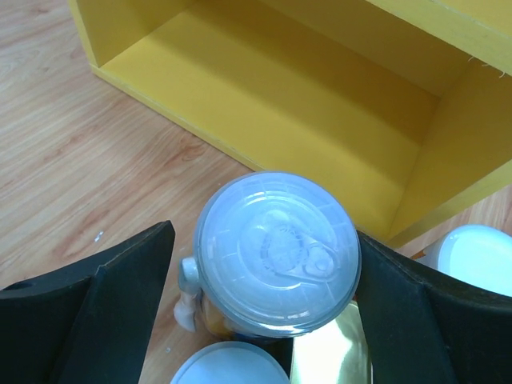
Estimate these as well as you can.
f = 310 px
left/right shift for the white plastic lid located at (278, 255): right: 0.8 cm
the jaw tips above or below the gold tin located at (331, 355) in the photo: above
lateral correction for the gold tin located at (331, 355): right: 4.5 cm
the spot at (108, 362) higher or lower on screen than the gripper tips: lower
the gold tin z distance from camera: 19.0 cm
